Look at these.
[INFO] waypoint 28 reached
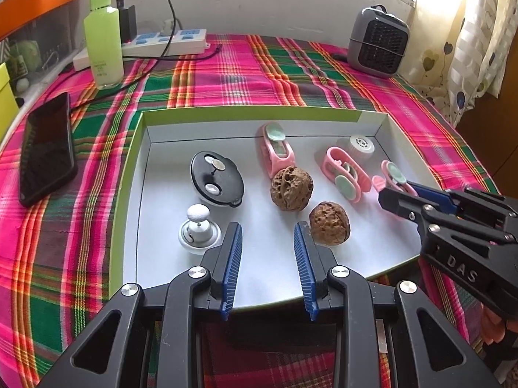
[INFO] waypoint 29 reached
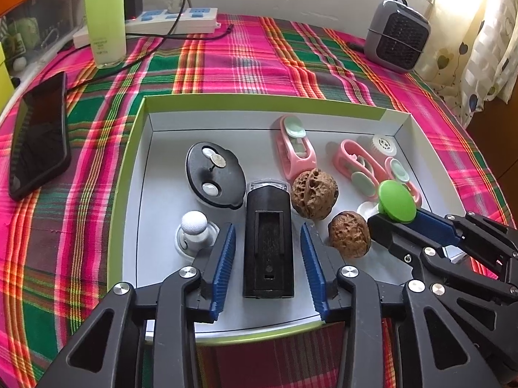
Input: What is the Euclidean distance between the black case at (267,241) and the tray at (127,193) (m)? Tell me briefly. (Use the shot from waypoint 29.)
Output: Just about 0.081 metres.
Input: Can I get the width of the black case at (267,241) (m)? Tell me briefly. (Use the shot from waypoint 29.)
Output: Looks like 0.024 metres.
